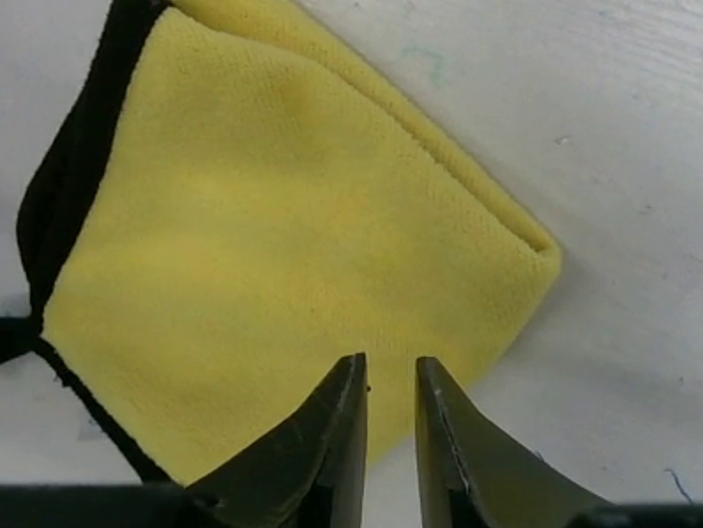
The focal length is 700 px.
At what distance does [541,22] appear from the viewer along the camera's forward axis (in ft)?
0.609

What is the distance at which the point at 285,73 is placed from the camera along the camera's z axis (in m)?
0.186

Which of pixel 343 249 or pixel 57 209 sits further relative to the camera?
pixel 57 209

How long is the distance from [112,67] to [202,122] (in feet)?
0.095

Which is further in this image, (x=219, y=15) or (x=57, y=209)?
(x=57, y=209)

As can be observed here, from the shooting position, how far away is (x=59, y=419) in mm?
284

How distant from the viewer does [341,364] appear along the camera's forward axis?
0.446 feet

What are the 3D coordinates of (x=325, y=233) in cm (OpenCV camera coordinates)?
(-0.7, -0.9, 20.7)

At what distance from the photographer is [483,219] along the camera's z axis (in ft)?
0.616

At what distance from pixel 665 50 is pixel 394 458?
149 mm

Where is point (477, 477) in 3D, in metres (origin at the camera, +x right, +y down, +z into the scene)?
(0.015, 0.026, 0.082)

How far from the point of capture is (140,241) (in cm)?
22.7

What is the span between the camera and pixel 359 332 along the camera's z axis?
21.3cm

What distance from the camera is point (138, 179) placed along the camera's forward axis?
0.215 meters

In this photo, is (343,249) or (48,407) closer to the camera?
(343,249)

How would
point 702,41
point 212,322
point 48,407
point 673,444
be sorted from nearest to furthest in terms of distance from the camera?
point 702,41 → point 673,444 → point 212,322 → point 48,407

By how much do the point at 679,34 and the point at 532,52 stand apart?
0.122 ft

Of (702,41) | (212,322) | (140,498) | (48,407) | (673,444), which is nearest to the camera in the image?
(140,498)

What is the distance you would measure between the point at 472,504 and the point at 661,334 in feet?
0.464

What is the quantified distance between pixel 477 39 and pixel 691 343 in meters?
0.104

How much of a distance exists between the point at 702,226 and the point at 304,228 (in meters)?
0.112

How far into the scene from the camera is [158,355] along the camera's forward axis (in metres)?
0.238

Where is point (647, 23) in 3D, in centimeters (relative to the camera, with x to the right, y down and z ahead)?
(7.6, -6.2, 17.6)
